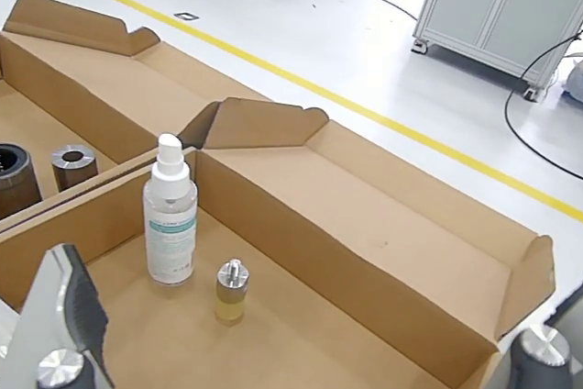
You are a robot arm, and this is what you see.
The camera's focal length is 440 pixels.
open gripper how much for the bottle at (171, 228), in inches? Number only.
1.6
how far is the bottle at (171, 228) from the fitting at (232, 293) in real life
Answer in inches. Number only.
2.7
